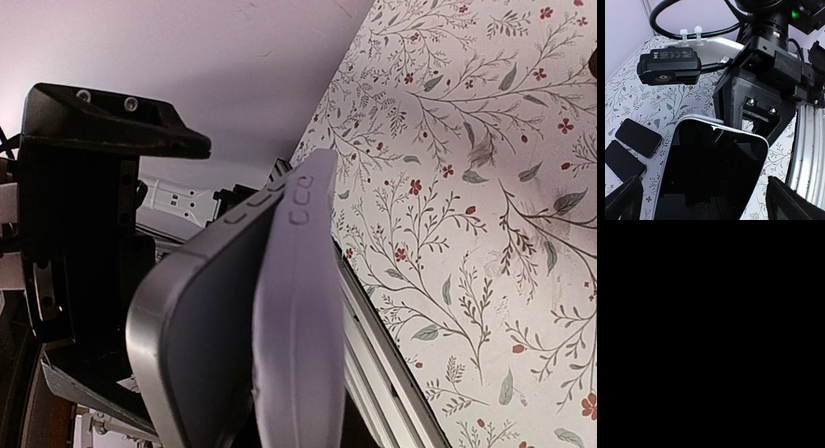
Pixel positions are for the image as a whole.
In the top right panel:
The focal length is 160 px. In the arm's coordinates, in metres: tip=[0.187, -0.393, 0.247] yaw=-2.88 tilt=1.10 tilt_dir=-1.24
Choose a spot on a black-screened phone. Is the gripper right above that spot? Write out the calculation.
Black-screened phone: pixel (709, 170)
Where the gripper would land: (705, 188)
Gap right in the image ≈ 0.003 m
Gap up in the image ≈ 0.013 m
Image right, in the arm's axes = (cos(yaw), sin(yaw)) = (cos(-2.88), sin(-2.88)) = (-0.966, -0.259)
Image up, in the arm's axes = (-sin(yaw), cos(yaw)) = (0.259, -0.966)
Move = gap right * image right + gap up * image up = 0.003 * (-0.966, -0.259) + 0.013 * (0.259, -0.966) = (0.000, -0.013) m
Target = tip + move = (0.187, -0.393) + (0.000, -0.013) = (0.187, -0.406) m
Length of the move = sqrt(0.000^2 + (-0.013)^2) = 0.013 m
Lined up (within 0.02 m)? 0.013 < 0.02, so yes
